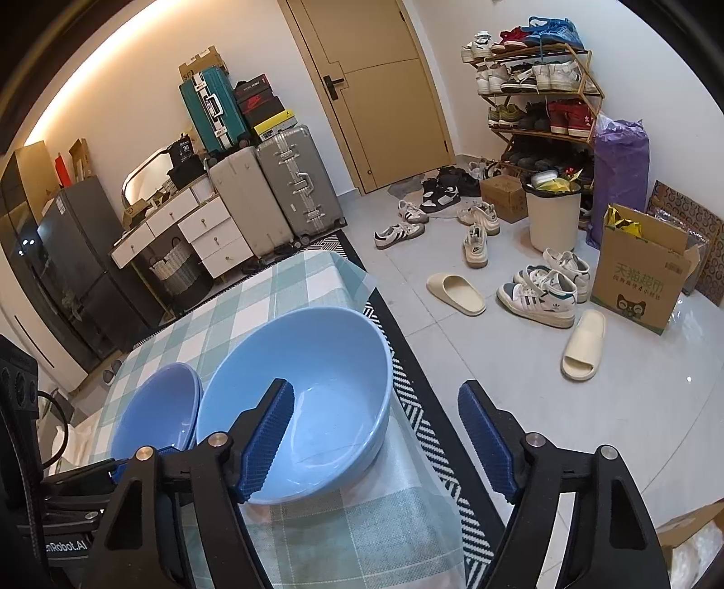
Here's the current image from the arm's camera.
Question: How far is the periwinkle bowl near (159, 412) from the striped rug near (430, 431)?
Answer: 0.6 metres

Question: Please tell me the depth of the striped rug near (430, 431) as seen from the camera.
Answer: 0.7 metres

Question: Is the distance from the camera to point (537, 140) smaller than the distance from the camera to the light blue bowl near (312, 385)? Reply YES or NO.
Answer: NO

